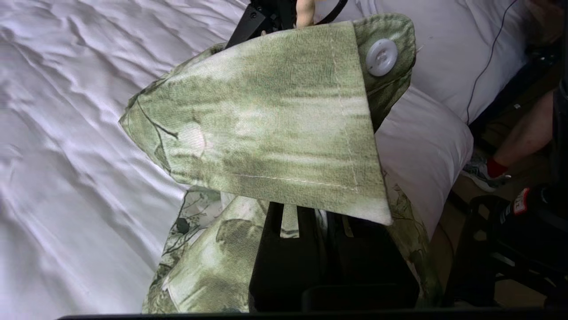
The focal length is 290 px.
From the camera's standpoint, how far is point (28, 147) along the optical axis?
30.2 cm

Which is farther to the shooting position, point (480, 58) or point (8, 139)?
point (480, 58)

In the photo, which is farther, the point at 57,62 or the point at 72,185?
the point at 57,62

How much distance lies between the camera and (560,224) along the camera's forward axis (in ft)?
1.10

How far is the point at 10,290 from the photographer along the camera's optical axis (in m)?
0.23

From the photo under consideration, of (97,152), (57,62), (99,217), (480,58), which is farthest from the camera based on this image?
(480,58)

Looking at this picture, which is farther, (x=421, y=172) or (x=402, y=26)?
(x=421, y=172)

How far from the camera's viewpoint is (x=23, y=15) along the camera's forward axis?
1.356 feet

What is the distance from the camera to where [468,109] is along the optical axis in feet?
3.25

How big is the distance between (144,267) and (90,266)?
0.04 m

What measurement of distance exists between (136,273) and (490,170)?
1408 millimetres

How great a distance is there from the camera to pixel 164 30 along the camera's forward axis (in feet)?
1.56

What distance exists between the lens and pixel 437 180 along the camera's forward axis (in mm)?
462

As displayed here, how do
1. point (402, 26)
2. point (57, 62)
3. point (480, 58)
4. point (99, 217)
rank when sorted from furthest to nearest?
point (480, 58) > point (57, 62) > point (99, 217) > point (402, 26)

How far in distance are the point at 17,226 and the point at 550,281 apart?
2.013 feet

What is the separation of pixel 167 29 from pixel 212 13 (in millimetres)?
104

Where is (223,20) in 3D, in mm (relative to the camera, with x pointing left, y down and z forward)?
(113, -271, 537)

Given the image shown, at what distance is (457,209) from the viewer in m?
1.09

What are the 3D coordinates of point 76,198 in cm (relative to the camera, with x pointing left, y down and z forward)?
(20.7, 3.5, 28.2)

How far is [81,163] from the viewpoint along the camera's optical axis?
0.31m

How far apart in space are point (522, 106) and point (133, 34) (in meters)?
1.27

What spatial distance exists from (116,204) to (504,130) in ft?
5.58

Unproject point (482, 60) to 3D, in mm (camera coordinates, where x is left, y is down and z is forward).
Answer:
(-643, -332, 910)
